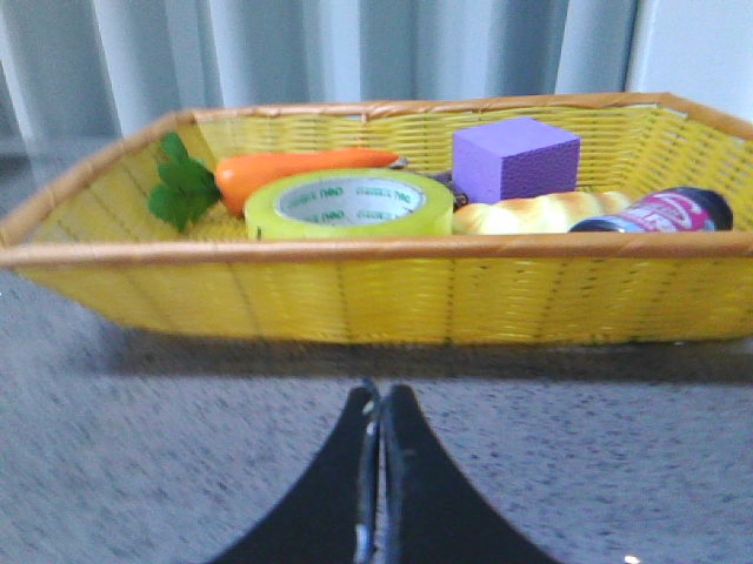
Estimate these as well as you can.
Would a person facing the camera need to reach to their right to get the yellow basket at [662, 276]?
no
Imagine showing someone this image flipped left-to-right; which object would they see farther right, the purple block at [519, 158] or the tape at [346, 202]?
the tape
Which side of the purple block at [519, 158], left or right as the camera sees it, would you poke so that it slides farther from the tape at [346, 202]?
left
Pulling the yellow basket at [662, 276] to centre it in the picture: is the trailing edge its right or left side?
right
